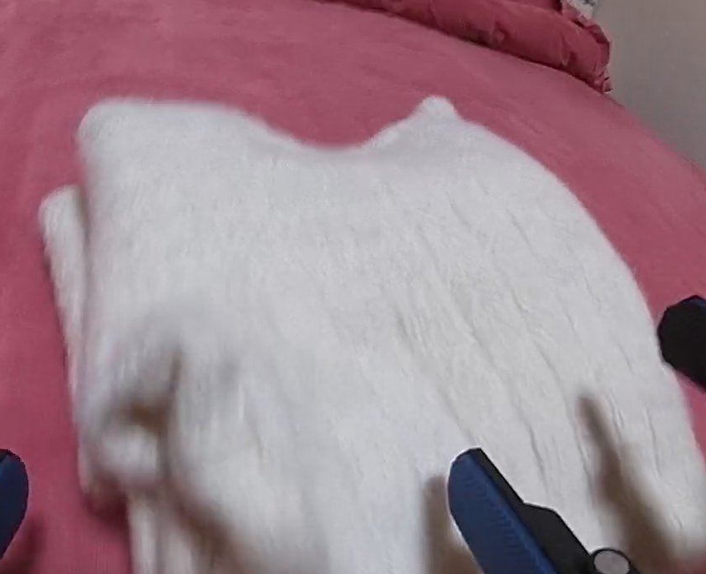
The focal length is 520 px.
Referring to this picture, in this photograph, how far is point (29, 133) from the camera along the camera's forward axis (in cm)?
27.2

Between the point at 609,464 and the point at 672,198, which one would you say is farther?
the point at 672,198

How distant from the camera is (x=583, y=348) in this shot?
6.30 inches

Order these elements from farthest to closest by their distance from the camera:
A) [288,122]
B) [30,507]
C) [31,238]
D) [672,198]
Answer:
[672,198] > [288,122] > [31,238] > [30,507]

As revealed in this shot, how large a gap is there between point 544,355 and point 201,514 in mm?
114

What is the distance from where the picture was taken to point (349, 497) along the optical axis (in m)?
0.109

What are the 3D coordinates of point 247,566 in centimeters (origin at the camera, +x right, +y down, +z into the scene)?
(-1.7, 5.0, 8.2)

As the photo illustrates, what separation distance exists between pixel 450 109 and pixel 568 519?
251 millimetres

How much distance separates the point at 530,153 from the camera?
520mm

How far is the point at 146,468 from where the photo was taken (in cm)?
9.5

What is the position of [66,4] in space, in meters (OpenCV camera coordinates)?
(-0.343, -0.375, 0.513)

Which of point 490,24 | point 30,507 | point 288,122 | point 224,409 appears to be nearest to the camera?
point 224,409

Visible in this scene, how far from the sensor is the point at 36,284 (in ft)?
0.623

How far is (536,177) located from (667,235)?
42.2 cm

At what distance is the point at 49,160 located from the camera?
25.6 cm

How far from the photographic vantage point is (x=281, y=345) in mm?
124

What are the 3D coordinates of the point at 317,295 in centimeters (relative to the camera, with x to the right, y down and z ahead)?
(-1.0, 0.2, 14.2)

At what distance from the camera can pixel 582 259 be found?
0.189 m

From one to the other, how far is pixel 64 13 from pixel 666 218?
77.9 centimetres

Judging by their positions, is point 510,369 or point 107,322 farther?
point 510,369

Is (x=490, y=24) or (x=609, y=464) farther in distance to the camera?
(x=490, y=24)

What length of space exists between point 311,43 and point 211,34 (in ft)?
0.419

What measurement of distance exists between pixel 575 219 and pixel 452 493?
14.0 centimetres
